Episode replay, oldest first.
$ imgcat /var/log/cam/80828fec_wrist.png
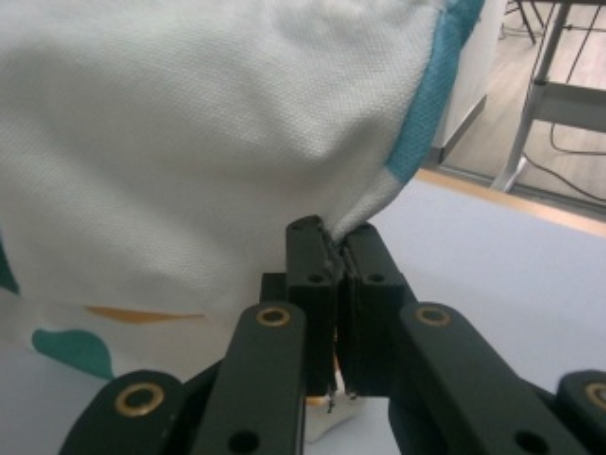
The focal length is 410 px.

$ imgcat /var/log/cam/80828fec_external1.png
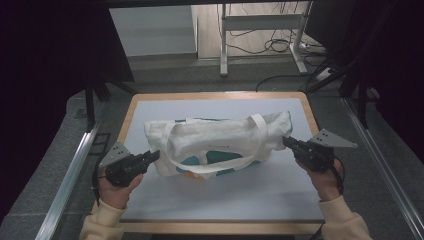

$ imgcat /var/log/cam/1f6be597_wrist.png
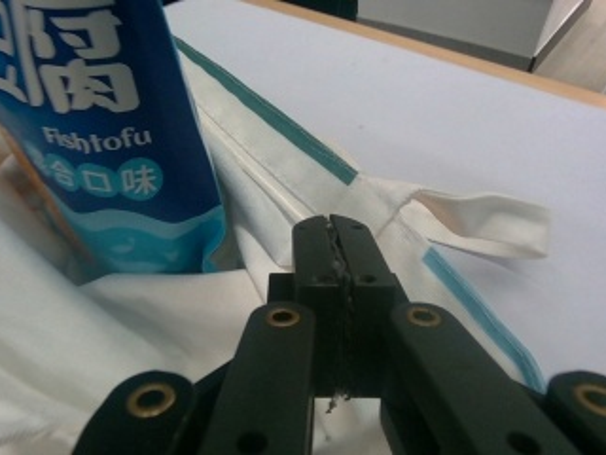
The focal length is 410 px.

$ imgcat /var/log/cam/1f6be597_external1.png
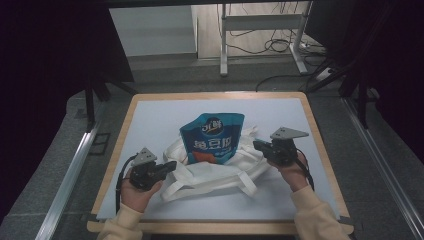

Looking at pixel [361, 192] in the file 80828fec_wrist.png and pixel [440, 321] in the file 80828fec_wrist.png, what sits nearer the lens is pixel [440, 321] in the file 80828fec_wrist.png.
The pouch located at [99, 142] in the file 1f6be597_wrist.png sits thirteen centimetres from the camera.
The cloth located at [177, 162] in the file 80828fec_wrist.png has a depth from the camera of ten centimetres.
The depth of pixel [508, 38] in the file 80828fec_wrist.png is three hundred nineteen centimetres.
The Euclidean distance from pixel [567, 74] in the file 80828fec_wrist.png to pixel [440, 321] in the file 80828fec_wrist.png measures two hundred seventy-six centimetres.
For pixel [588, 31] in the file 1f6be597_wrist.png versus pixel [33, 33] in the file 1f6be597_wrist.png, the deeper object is pixel [588, 31] in the file 1f6be597_wrist.png.
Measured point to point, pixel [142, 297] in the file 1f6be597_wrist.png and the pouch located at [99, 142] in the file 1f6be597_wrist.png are six centimetres apart.
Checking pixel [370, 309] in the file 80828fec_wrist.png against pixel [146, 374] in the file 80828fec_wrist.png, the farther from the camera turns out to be pixel [370, 309] in the file 80828fec_wrist.png.
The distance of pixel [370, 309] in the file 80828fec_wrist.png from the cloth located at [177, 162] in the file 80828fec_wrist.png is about six centimetres.
